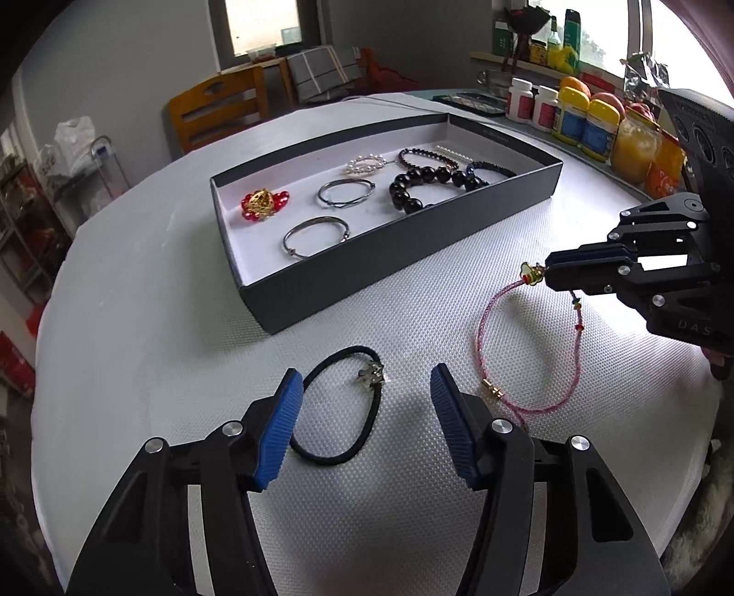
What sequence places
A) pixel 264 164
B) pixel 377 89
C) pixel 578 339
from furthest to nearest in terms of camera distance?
pixel 377 89 > pixel 264 164 > pixel 578 339

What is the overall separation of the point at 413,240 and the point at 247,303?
0.10 meters

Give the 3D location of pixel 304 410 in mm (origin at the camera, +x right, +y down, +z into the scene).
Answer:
(-30, 51, 126)

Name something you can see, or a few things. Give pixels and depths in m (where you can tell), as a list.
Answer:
- dark tray [392,267]: 0.169 m
- wooden chair [216,110]: 0.824 m
- black bead bracelet [431,177]
- pink cord bracelet [480,330]
- black hair tie [374,408]

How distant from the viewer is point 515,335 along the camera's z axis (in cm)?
14.1

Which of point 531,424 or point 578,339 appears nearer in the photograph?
point 531,424

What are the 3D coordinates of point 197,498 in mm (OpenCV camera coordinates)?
(-84, 96, 95)

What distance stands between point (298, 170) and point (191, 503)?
0.28 metres

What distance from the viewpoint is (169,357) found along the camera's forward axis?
0.15 m

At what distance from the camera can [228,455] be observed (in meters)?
0.06

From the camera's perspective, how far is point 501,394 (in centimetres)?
12.1

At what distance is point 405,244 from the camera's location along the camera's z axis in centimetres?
16.0

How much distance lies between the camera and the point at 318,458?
0.359ft

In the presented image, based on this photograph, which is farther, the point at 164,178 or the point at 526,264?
the point at 164,178

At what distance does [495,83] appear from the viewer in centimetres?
56.6

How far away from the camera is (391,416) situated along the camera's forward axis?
4.79 inches

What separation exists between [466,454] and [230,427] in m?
0.07

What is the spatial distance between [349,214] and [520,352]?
158mm
